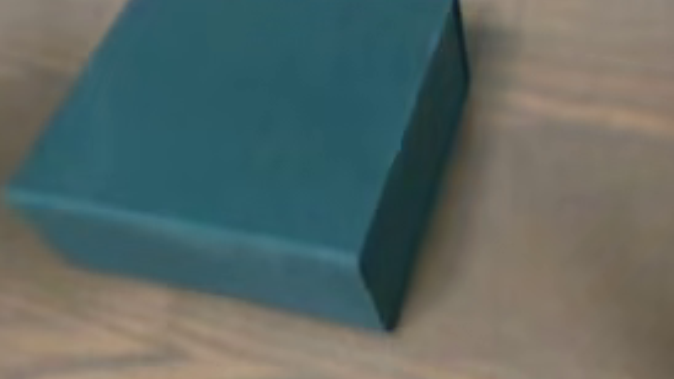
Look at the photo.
measured depth of pixel [623, 205]: 43 centimetres.
pixel [594, 271] to pixel [234, 284] straight line: 19 centimetres.
estimated depth of pixel [325, 82]: 42 centimetres.
farther one between pixel [594, 271] and pixel [591, 3]: Pixel [591, 3].
pixel [530, 55] distance to camera: 51 centimetres.
camera range to pixel [234, 284]: 43 centimetres.
pixel [153, 40] distance from pixel [325, 82]: 12 centimetres.
range to pixel [153, 40]: 47 centimetres.
